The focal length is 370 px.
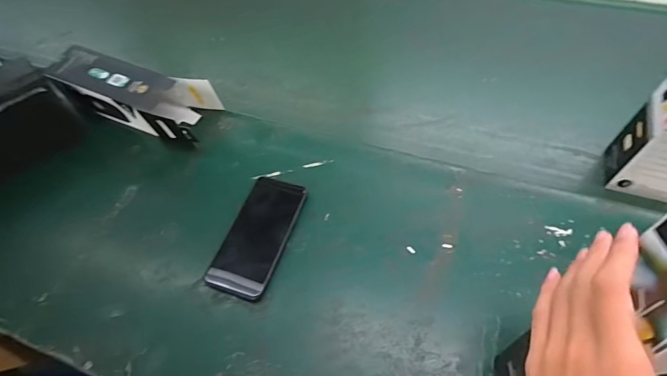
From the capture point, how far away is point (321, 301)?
0.440 metres

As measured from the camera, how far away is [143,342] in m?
0.424

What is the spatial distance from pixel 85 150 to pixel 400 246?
2.100 feet

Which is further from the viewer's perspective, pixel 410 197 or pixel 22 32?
pixel 22 32

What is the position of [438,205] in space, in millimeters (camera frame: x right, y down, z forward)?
(141, 24, 502)

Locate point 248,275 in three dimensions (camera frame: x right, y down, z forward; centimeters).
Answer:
(-10.2, 10.5, 44.9)

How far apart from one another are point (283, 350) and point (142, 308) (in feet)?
0.585

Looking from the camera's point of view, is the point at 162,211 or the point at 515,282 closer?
the point at 515,282

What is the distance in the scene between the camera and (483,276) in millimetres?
445

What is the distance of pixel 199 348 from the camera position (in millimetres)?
420

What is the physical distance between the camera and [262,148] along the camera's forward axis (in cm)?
59.1

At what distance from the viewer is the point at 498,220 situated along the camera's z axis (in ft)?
1.579

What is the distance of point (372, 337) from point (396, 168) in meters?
0.232

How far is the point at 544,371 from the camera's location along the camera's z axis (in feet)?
0.825

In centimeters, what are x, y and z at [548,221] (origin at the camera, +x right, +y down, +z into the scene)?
(27.5, 4.3, 47.7)

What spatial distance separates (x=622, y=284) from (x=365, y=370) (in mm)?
256

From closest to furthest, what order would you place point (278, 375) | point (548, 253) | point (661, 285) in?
point (661, 285)
point (278, 375)
point (548, 253)

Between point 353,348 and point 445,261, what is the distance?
0.153 m

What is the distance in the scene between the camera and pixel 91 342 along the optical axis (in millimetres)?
428

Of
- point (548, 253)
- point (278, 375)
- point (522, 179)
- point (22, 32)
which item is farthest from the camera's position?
point (22, 32)

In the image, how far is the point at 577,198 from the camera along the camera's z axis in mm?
489

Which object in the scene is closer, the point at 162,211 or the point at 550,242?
the point at 550,242

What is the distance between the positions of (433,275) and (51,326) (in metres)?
0.471
